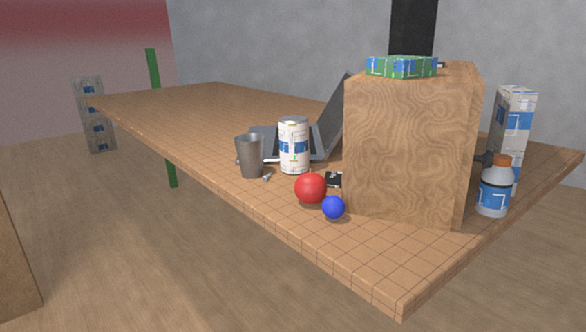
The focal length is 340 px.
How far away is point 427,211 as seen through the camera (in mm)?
529

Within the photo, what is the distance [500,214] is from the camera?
55.8 centimetres

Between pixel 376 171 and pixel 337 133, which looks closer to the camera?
pixel 376 171

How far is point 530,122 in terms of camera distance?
57.2 cm

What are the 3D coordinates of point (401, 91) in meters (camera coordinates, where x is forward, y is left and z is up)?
(0.481, -0.155, 0.106)

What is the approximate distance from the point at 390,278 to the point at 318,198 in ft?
0.672

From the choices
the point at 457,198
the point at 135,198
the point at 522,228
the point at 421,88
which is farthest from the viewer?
the point at 135,198

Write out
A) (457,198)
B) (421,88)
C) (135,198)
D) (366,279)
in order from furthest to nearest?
1. (135,198)
2. (457,198)
3. (421,88)
4. (366,279)

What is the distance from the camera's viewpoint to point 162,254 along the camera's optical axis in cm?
180.4

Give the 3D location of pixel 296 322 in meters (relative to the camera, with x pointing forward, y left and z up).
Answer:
(1.359, -0.012, -0.629)

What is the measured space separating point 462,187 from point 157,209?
2142 mm

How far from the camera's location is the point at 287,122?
70.6 cm

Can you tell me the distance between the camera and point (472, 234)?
0.517 meters

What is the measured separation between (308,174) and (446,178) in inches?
8.95

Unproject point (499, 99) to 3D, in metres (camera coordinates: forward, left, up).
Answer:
(0.631, -0.384, 0.124)

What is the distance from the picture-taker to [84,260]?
1780mm

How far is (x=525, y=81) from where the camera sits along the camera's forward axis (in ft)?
7.853

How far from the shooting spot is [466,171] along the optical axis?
0.490 meters

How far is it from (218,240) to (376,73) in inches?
62.33

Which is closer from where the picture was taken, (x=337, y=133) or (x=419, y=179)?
(x=419, y=179)

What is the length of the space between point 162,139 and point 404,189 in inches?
30.62

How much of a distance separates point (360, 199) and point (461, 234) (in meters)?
0.162
